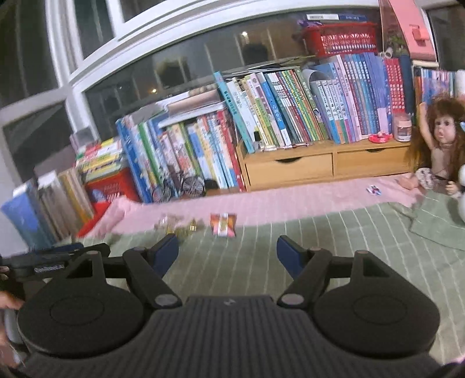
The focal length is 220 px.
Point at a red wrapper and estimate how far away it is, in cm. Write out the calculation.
Location: (223, 224)
Edge pixels: (210, 225), (235, 225)
Size in pixels = 235 − 210 = 25 px
True size ≈ 5.4 cm
Depth = focal length × true size ÷ size in pixels = 220 × 5.4 ÷ 25 = 47.5 cm
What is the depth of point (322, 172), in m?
0.532
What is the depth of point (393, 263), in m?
0.255
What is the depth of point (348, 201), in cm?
42.6
